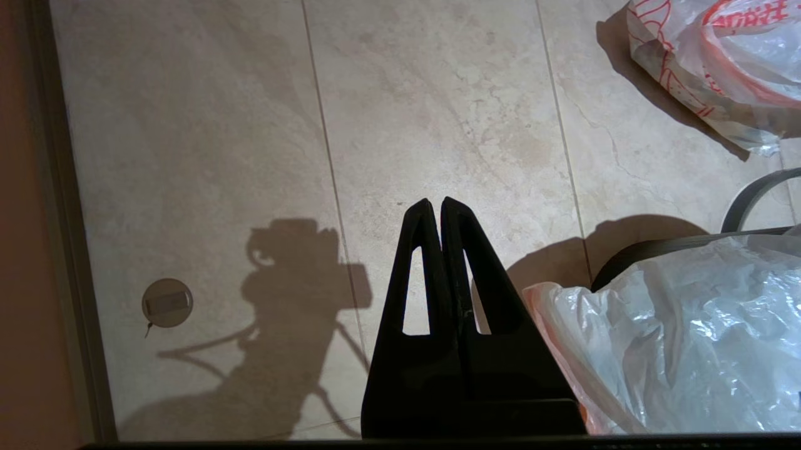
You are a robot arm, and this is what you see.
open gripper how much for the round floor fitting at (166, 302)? 6.0 centimetres
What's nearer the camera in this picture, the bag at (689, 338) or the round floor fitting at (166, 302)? The bag
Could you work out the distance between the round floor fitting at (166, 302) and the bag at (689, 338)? 52.4 centimetres
